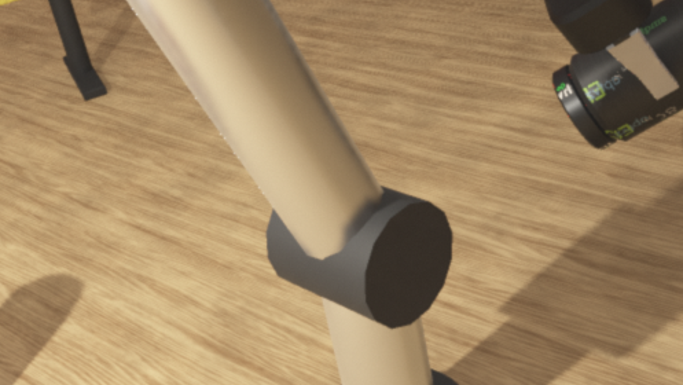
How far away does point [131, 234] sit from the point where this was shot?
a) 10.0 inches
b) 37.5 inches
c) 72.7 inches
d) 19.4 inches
b) 37.5 inches
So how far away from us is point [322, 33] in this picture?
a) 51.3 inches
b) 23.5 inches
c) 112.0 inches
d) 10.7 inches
a) 51.3 inches
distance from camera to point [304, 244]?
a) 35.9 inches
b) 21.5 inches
b) 21.5 inches
